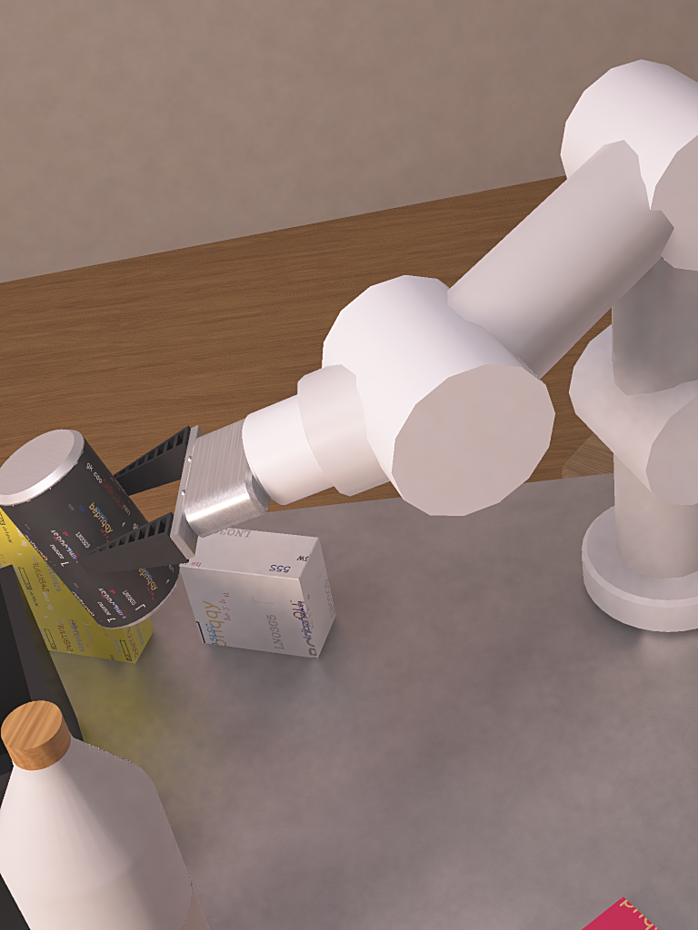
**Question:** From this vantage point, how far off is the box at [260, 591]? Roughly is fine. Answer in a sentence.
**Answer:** The box at [260, 591] has a depth from the camera of 104 cm.

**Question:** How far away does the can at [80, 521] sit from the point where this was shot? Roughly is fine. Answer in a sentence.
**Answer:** The distance between the lens and the can at [80, 521] is 81 cm.

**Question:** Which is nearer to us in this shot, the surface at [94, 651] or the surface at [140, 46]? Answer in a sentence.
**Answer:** Out of the surface at [94, 651] and the surface at [140, 46], closest to the camera is the surface at [94, 651].

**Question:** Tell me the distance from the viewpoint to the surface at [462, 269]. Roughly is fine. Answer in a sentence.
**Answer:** The picture puts the surface at [462, 269] at a depth of 308 cm.

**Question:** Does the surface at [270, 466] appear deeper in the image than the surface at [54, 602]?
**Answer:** no

